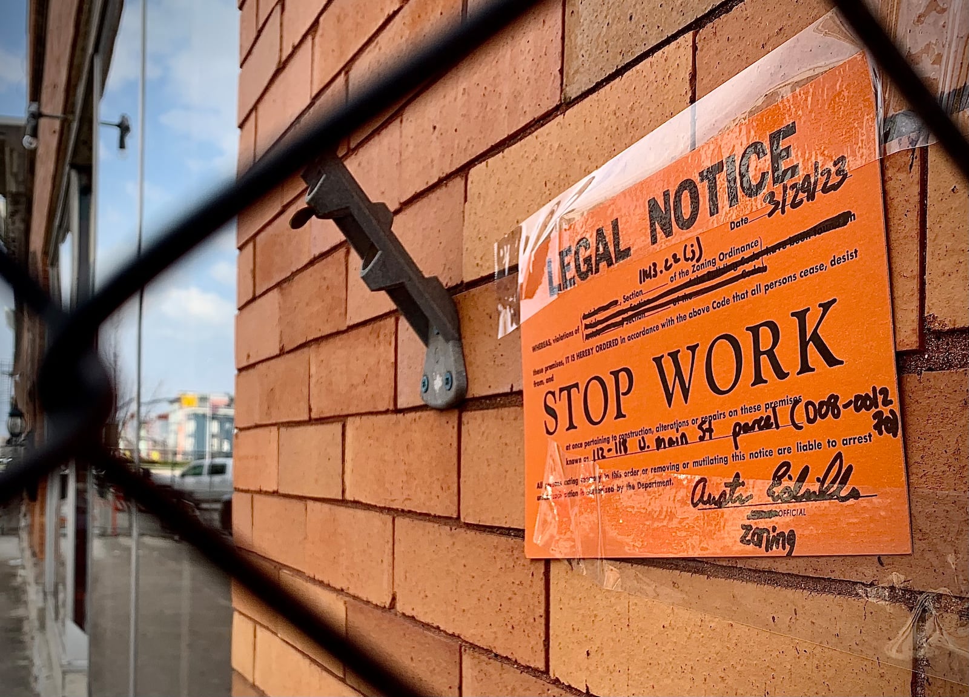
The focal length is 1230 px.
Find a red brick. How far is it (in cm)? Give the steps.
Position in the image: (570, 150)
Edges: (465, 234), (692, 53)
Span in pixels = √((692 - 465)² + (234 - 53)²) = 290 px
Actual span ≈ 17.3 cm
Depth = focal length · actual span / span in pixels = 1230 · 17.3 / 290 = 73.4 cm
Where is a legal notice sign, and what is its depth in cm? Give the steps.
Position in the image: (720, 344)
Edges: (650, 553), (860, 53)
Span in pixels = √((860 - 650)² + (553 - 53)²) = 542 px
Actual span ≈ 26.9 cm
Depth = focal length · actual span / span in pixels = 1230 · 26.9 / 542 = 61.0 cm
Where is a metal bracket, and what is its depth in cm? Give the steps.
Position in the image: (390, 274)
Edges: (317, 160), (466, 390)
Span in pixels = √((466 - 317)² + (390 - 160)²) = 274 px
Actual span ≈ 17.5 cm
Depth = focal length · actual span / span in pixels = 1230 · 17.5 / 274 = 78.6 cm
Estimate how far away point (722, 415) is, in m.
0.61
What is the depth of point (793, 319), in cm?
58.0
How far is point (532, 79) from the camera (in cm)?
77.4
